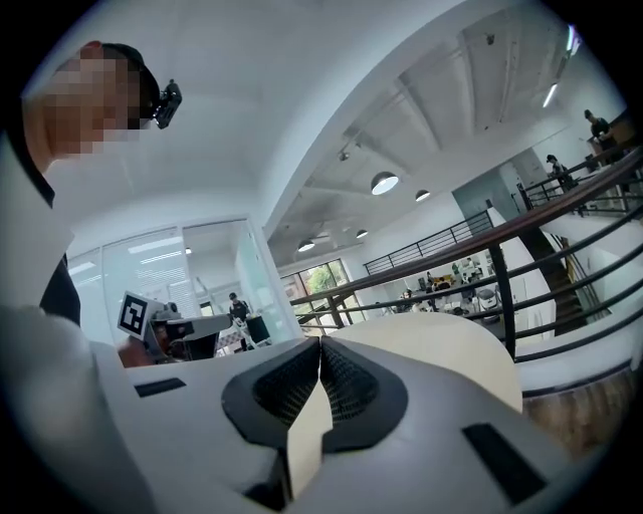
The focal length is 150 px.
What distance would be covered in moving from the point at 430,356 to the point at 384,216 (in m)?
6.907

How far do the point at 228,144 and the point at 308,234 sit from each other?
4195mm

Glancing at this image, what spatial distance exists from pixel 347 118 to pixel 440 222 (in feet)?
19.766

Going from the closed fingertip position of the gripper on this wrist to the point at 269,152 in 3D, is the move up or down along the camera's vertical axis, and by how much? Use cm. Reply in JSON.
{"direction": "up", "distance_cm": 147.6}

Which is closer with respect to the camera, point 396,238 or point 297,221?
point 297,221

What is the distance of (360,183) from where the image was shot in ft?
14.713

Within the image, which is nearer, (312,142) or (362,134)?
(312,142)

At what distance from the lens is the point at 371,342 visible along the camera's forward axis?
63.0 centimetres

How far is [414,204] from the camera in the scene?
542.8 centimetres

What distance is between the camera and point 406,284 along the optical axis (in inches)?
288.32

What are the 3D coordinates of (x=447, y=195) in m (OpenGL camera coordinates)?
(4.715, 2.445, -4.563)

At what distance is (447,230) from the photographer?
4880mm

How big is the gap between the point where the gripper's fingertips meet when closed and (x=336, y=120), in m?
1.369

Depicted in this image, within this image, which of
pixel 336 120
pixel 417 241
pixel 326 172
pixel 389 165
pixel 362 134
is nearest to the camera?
pixel 336 120

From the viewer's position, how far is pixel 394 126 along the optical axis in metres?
2.777

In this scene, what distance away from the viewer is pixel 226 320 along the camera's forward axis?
8.57 inches

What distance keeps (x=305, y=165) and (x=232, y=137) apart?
59.67 inches

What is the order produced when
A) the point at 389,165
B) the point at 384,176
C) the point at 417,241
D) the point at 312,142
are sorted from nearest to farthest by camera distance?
the point at 312,142 < the point at 384,176 < the point at 389,165 < the point at 417,241

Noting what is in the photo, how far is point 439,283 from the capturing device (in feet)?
20.542

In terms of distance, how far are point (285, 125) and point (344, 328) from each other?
205.1 centimetres

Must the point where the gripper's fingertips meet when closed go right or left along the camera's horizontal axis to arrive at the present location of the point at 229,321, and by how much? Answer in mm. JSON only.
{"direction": "left", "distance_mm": 151}

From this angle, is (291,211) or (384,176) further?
(291,211)

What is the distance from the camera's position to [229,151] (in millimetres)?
1854

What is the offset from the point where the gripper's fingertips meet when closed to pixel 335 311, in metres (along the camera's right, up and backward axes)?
(0.124, -0.478, -1.380)

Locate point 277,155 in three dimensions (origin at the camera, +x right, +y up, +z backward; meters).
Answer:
(-0.543, 1.243, -1.555)

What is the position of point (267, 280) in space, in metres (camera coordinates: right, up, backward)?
(-0.735, -0.280, -1.921)

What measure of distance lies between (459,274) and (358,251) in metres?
5.048
